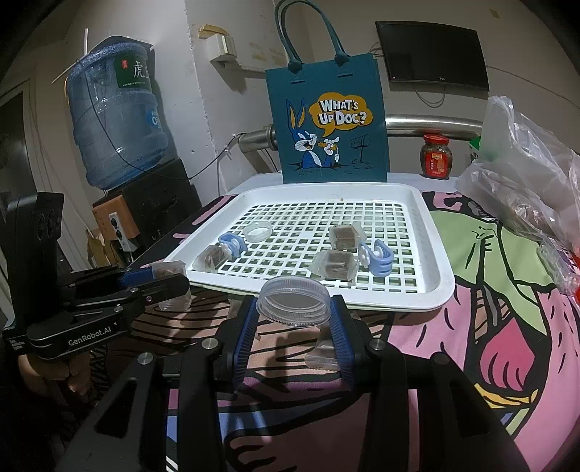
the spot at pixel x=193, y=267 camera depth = 27.5 centimeters.
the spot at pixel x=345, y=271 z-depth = 19.9 centimeters.
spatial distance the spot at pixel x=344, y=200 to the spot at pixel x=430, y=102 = 141.7 centimeters.
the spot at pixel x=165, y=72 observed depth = 43.0 centimeters.
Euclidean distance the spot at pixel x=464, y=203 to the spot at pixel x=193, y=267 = 44.6 centimeters.
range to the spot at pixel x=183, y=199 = 56.4 centimeters.
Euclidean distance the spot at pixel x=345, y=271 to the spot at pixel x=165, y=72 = 71.6 centimeters.
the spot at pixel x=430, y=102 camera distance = 106.1 centimeters.
